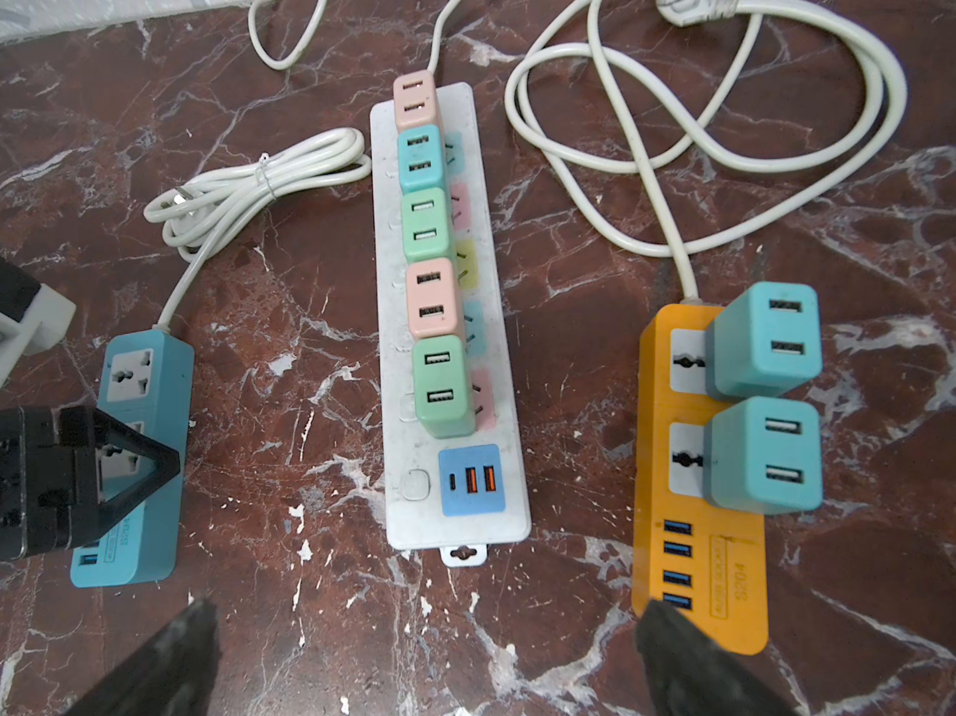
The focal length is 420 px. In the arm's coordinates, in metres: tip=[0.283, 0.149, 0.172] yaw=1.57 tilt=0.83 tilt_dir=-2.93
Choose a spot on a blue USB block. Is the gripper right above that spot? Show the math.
Blue USB block: pixel (473, 480)
Going straight down, the gripper lands at: (482, 568)
Error right in the picture ~ 0.000 m
Error up in the picture ~ 0.043 m
Picture right, in the arm's axes = (cos(yaw), sin(yaw)) = (cos(1.57), sin(1.57)) = (0.001, 1.000)
Picture up, in the arm's axes = (-sin(yaw), cos(yaw)) = (-1.000, 0.001)
Move = error right * picture right + error up * picture up = 0.000 * (0.001, 1.000) + 0.043 * (-1.000, 0.001) = (-0.043, 0.000) m
New position = tip + move = (0.283, 0.149) + (-0.043, 0.000) = (0.240, 0.149) m
Distance to move = sqrt((-0.043)**2 + 0.000**2) = 0.043 m
Lined up (within 0.02 m)? 0.043 >= 0.02, so no
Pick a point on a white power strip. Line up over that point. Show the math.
White power strip: pixel (418, 527)
Going straight down, the gripper lands at: (482, 568)
Error right in the picture ~ -0.031 m
Error up in the picture ~ 0.021 m
Picture right, in the arm's axes = (cos(yaw), sin(yaw)) = (cos(1.57), sin(1.57)) = (0.001, 1.000)
Picture up, in the arm's axes = (-sin(yaw), cos(yaw)) = (-1.000, 0.001)
Move = error right * picture right + error up * picture up = -0.031 * (0.001, 1.000) + 0.021 * (-1.000, 0.001) = (-0.021, -0.031) m
New position = tip + move = (0.283, 0.149) + (-0.021, -0.031) = (0.262, 0.118) m
Distance to move = sqrt((-0.021)**2 + (-0.031)**2) = 0.037 m
Lined up already (within 0.02 m)? 0.037 >= 0.02, so no
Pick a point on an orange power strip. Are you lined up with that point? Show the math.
Orange power strip: pixel (728, 584)
Going straight down, the gripper lands at: (482, 568)
Error right in the picture ~ 0.116 m
Error up in the picture ~ -0.005 m
Picture right, in the arm's axes = (cos(yaw), sin(yaw)) = (cos(1.57), sin(1.57)) = (0.001, 1.000)
Picture up, in the arm's axes = (-sin(yaw), cos(yaw)) = (-1.000, 0.001)
Move = error right * picture right + error up * picture up = 0.116 * (0.001, 1.000) + (-0.005) * (-1.000, 0.001) = (0.005, 0.116) m
New position = tip + move = (0.283, 0.149) + (0.005, 0.116) = (0.288, 0.265) m
Distance to move = sqrt(0.005**2 + 0.116**2) = 0.116 m
Lined up (within 0.02 m)? 0.116 >= 0.02, so no
